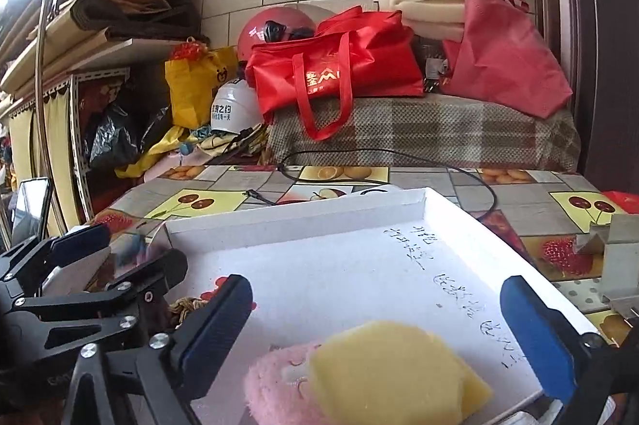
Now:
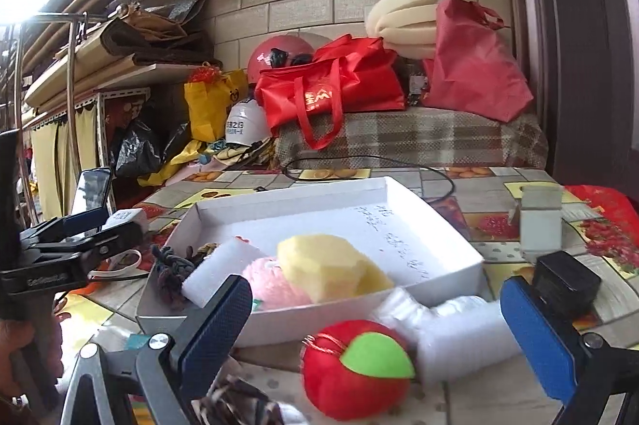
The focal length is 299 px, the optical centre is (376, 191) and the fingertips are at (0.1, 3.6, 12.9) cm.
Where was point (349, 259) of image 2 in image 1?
[445, 386]
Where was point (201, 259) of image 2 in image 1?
[174, 323]
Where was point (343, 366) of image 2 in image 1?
out of view
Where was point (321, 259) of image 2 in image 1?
[400, 398]
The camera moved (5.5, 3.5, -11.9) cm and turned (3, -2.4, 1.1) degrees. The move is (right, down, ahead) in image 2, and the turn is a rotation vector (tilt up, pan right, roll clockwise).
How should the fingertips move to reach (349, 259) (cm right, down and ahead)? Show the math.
Same point in image 1: (445, 386)
Lens distortion: too large to triangulate
Estimated depth ≈ 21.7 cm
Right of the camera = (x - centre x) · depth / focal length = (349 - 376) · 21.7 / 299 = -2.0 cm
Down from the camera = (y - centre y) · depth / focal length = (259 - 191) · 21.7 / 299 = 4.9 cm
Offset = (right, down, depth) - fingertips = (-2.0, 4.9, 21.7) - (0.1, 3.6, 12.9) = (-2.1, 1.3, 8.8) cm
If I closed now, would that point be between the fingertips? no
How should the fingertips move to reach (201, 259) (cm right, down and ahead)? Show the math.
Same point in image 1: (174, 323)
Lens distortion: too large to triangulate
Estimated depth ≈ 27.3 cm
Right of the camera ≈ -18.7 cm
Down from the camera ≈ 7.3 cm
Offset = (right, down, depth) - fingertips = (-18.7, 7.3, 27.3) - (0.1, 3.6, 12.9) = (-18.8, 3.7, 14.4) cm
If I closed now, would that point be between the fingertips? no
